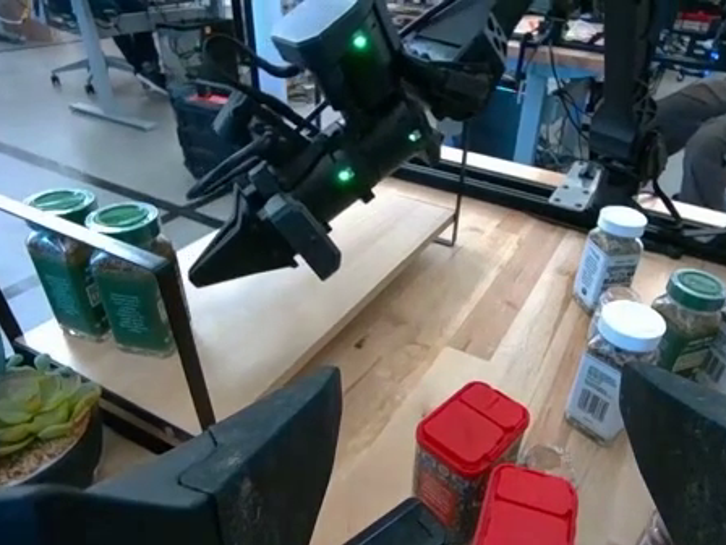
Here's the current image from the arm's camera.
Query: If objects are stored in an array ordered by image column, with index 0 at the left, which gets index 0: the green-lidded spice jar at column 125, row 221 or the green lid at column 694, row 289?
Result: the green-lidded spice jar
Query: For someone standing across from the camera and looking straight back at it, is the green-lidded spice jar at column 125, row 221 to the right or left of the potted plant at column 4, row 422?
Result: left
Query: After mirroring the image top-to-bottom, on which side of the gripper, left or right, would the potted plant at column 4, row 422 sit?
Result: left
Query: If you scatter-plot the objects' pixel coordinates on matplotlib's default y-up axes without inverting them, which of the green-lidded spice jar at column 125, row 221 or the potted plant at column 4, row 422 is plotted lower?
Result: the green-lidded spice jar
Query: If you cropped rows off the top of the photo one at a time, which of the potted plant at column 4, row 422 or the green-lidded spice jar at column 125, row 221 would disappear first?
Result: the green-lidded spice jar
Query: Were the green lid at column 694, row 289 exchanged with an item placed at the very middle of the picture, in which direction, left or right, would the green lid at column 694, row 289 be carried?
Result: left
